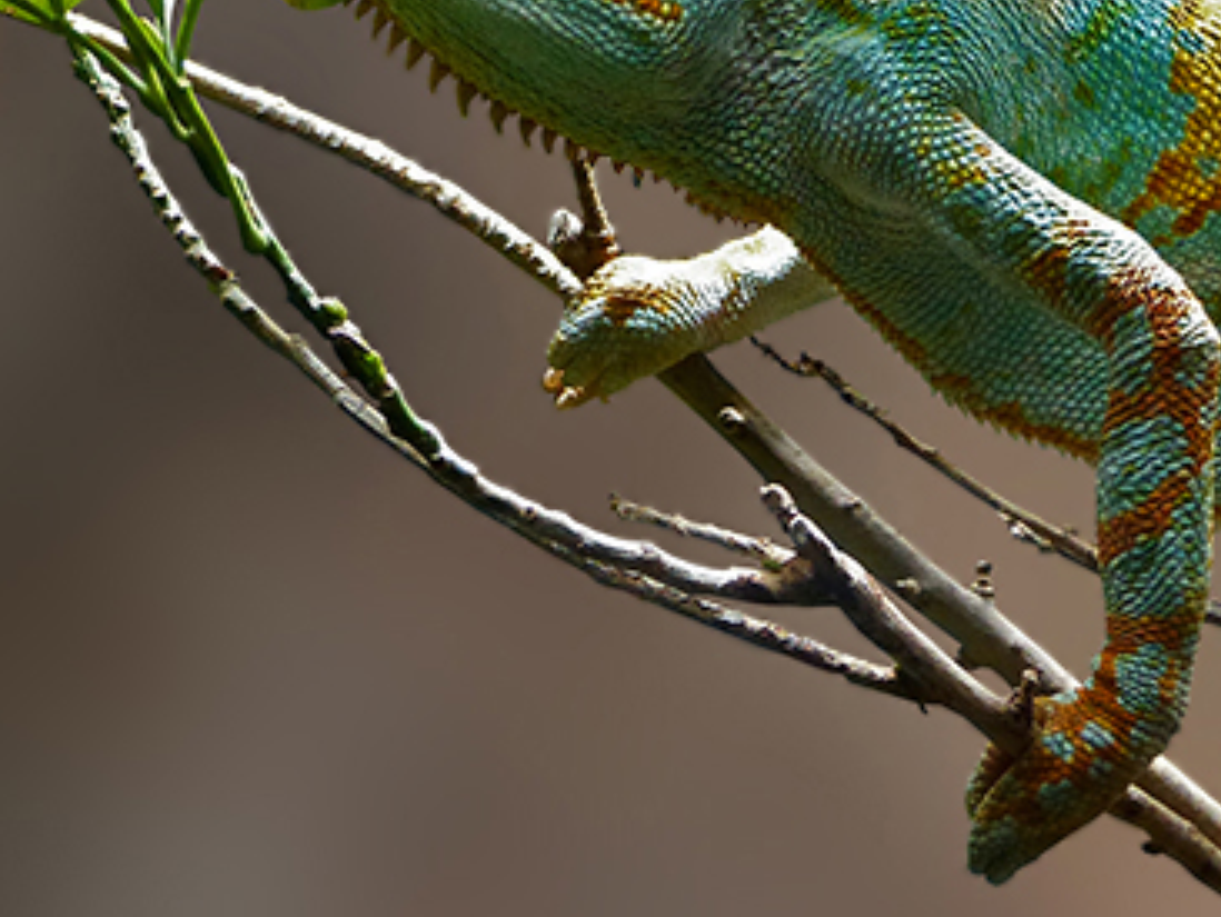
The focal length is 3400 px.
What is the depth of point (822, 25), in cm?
38.7
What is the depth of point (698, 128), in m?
0.387
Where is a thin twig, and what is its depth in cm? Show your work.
Pixel: (455, 465)
Opposite edges: (75, 65), (889, 685)
Apparent span = √((889 − 75)² + (685 − 65)²) = 1023 px
Physical span ≈ 10.7 cm
Distance = focal length × physical span / apparent span = 3400 × 10.7 / 1023 = 35.6 cm
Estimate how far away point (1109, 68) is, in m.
0.407
